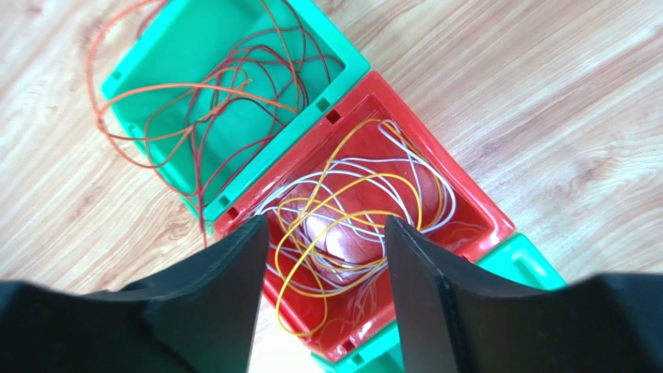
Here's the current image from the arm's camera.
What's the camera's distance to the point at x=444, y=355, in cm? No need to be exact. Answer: 7 centimetres or so.
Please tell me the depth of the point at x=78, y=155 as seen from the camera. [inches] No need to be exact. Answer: Close to 13 inches.
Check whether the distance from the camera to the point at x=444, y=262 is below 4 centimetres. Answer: No
